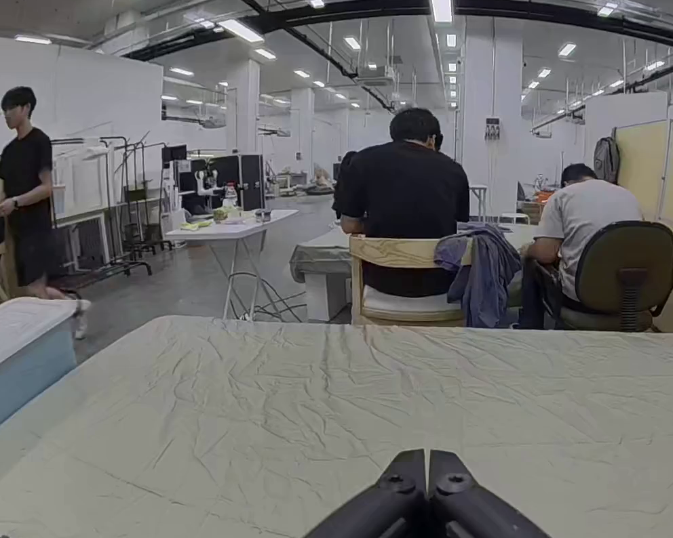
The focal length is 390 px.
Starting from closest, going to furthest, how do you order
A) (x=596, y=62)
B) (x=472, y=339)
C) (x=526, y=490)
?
(x=526, y=490)
(x=472, y=339)
(x=596, y=62)

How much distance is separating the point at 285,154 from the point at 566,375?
25.408ft

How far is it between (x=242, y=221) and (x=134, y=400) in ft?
3.530

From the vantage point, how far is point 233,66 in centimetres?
717.6

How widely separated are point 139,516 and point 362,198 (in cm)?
112.2

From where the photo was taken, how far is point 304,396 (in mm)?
781

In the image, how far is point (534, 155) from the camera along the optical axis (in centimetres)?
631.9

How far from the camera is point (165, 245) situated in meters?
5.093

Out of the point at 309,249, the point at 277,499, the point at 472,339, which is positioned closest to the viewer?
the point at 277,499

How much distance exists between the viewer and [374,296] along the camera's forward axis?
4.817ft

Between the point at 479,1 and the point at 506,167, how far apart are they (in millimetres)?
2779

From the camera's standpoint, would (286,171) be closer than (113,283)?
No

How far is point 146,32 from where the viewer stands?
21.424 ft

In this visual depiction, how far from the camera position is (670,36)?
387.8cm

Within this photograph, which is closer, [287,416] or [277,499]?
[277,499]

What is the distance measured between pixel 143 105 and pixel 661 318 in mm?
7238

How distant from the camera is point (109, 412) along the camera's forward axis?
0.740 m

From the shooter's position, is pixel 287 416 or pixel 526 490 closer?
pixel 526 490

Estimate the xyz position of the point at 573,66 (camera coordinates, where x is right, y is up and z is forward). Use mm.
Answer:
(4389, 4153, 5904)

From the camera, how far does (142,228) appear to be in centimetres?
519.3

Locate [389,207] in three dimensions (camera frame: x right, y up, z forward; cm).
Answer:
(17.2, 20.5, 126.2)

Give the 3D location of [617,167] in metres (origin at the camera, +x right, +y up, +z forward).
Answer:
(2.170, 0.862, 2.419)

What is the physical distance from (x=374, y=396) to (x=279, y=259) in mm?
3602
